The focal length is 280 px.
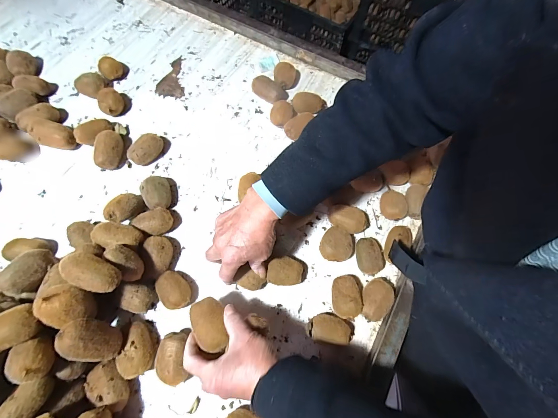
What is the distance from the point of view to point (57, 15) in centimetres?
74.9

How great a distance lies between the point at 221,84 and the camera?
644 mm

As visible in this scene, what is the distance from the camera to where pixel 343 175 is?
1.175 ft

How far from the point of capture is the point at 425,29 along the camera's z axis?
29.1 cm

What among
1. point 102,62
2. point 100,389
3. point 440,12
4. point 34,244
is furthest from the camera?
point 102,62

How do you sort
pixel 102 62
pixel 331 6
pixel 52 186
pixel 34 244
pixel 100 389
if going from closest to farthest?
1. pixel 100 389
2. pixel 34 244
3. pixel 52 186
4. pixel 102 62
5. pixel 331 6

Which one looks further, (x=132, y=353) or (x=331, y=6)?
(x=331, y=6)

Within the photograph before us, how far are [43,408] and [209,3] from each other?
34.05 inches

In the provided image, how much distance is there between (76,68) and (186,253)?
1.827 ft

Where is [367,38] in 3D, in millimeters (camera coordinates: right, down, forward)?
(371, -712, 1153)

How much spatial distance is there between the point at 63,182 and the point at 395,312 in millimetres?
664

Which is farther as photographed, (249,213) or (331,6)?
(331,6)

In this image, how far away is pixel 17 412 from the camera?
1.107 ft

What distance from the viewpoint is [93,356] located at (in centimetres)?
37.8

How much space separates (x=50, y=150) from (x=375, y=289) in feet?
2.282

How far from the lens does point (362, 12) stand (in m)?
1.110

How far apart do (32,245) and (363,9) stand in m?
1.313

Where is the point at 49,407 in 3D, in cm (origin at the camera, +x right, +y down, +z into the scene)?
(-30.0, 26.0, 36.1)

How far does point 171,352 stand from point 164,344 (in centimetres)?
1.7

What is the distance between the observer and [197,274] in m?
0.481

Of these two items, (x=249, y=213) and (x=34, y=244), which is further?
(x=34, y=244)

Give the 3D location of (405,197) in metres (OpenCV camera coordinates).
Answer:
(0.233, -0.021, 0.509)

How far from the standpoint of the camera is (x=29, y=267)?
407 millimetres
